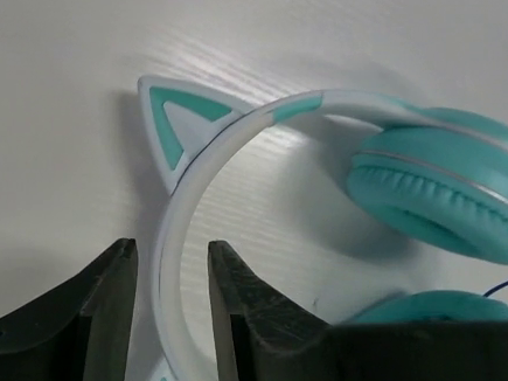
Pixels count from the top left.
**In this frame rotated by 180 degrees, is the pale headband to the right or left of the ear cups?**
right

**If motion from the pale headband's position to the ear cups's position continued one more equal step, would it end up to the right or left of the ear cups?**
right

